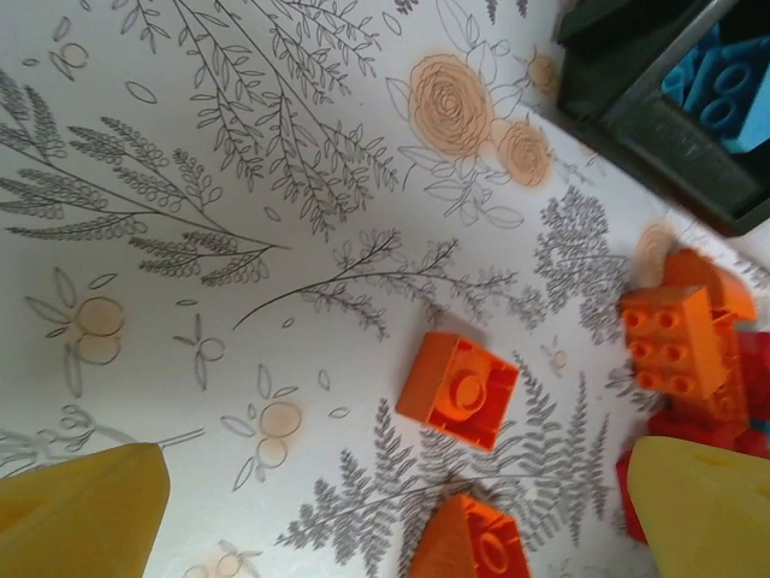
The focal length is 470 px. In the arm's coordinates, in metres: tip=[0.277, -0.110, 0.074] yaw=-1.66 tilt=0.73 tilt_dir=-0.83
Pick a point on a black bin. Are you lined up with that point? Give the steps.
Black bin: pixel (656, 127)
Going straight down, the gripper lands at: (295, 411)
Error right in the picture ≈ 0.130 m
Error up in the picture ≈ 0.102 m
Picture right, in the arm's axes = (cos(yaw), sin(yaw)) = (cos(-1.66), sin(-1.66)) = (-0.089, -0.996)
Picture up, in the arm's axes = (-sin(yaw), cos(yaw)) = (0.996, -0.089)
Move = error right × picture right + error up × picture up = 0.130 × (-0.089, -0.996) + 0.102 × (0.996, -0.089) = (0.090, -0.139) m
Goal = tip + move = (0.277, -0.110) + (0.090, -0.139) = (0.367, -0.249) m
Length of the move = √(0.090² + (-0.139)²) = 0.166 m
Lined up (within 0.02 m)? 0.166 ≥ 0.02, so no
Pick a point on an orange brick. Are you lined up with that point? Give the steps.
Orange brick: pixel (458, 390)
Going straight down, the gripper lands at: (295, 411)
Error right in the picture ≈ 0.052 m
Error up in the picture ≈ 0.005 m
Picture right, in the arm's axes = (cos(yaw), sin(yaw)) = (cos(-1.66), sin(-1.66)) = (-0.089, -0.996)
Picture up, in the arm's axes = (-sin(yaw), cos(yaw)) = (0.996, -0.089)
Move = error right × picture right + error up × picture up = 0.052 × (-0.089, -0.996) + 0.005 × (0.996, -0.089) = (0.000, -0.052) m
Goal = tip + move = (0.277, -0.110) + (0.000, -0.052) = (0.277, -0.162) m
Length of the move = √(0.000² + (-0.052)²) = 0.052 m
Lined up (within 0.02 m)? 0.052 ≥ 0.02, so no
